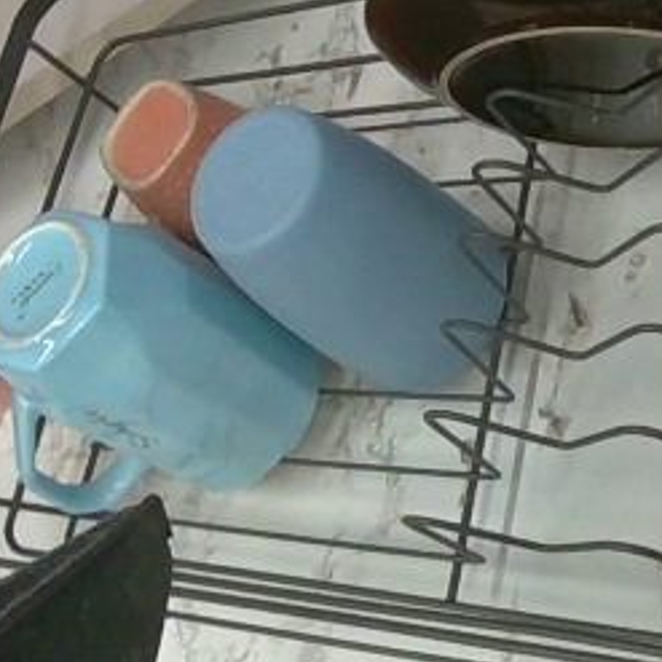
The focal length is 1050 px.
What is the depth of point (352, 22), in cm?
52.2
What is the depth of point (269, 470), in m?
0.448
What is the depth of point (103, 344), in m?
0.338
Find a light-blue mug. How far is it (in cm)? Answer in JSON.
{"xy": [116, 331], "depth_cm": 33.8}
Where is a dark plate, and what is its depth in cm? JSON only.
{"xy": [585, 28], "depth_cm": 29.3}
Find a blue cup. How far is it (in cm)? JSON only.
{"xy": [365, 261], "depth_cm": 33.4}
